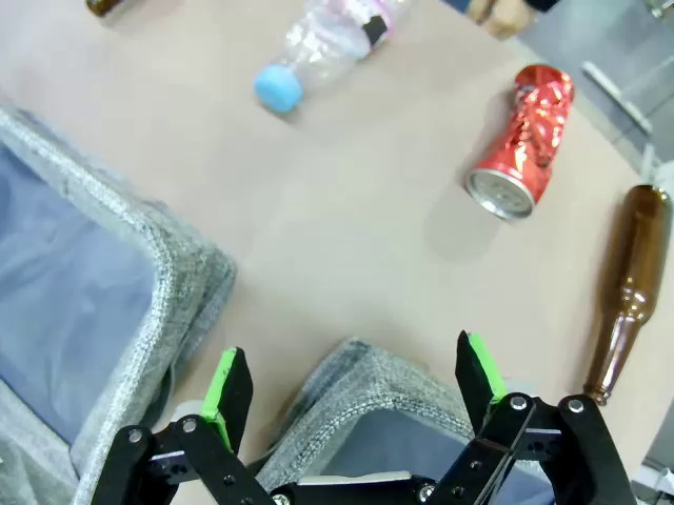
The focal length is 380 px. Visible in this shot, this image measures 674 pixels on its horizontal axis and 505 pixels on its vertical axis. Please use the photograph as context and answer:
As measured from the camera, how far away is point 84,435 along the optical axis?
219 millimetres

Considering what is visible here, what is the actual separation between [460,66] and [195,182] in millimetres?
229

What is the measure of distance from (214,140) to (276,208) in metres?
0.068

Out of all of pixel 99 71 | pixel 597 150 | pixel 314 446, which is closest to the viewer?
pixel 314 446

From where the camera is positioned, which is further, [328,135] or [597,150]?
[597,150]

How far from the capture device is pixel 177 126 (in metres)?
0.249

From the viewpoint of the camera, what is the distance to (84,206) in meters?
0.218

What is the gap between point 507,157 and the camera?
23.3 centimetres

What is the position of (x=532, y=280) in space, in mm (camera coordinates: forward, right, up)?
(271, 151, -16)

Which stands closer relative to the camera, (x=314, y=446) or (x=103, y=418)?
(x=314, y=446)

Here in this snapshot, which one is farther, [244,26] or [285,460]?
[244,26]

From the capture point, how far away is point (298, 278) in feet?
0.822

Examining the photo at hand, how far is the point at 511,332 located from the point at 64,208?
0.346 m

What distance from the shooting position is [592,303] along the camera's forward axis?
0.912 ft

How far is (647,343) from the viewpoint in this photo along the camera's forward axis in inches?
11.24

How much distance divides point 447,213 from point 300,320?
127 millimetres

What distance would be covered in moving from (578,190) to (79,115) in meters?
0.420

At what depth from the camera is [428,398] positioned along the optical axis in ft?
0.498

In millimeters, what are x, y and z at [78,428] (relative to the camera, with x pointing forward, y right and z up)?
(219, -193, -126)

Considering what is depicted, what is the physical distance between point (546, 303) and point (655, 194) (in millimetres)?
151

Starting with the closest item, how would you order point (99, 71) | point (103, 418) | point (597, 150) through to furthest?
point (103, 418), point (99, 71), point (597, 150)

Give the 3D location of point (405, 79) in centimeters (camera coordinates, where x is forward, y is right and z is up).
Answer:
(27.3, 5.3, 14.0)

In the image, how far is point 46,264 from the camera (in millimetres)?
228
